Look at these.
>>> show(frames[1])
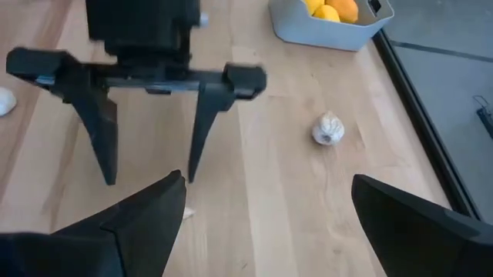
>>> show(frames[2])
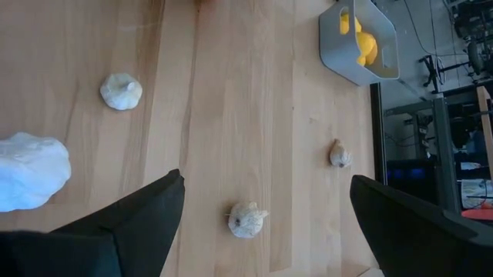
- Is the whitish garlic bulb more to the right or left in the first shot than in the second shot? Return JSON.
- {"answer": "right"}
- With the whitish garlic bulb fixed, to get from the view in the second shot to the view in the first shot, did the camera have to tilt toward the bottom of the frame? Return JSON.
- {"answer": "yes"}
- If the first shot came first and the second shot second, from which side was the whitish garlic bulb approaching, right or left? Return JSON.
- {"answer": "right"}
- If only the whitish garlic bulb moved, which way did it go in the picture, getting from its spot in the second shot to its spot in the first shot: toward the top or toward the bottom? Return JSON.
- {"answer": "toward the top"}
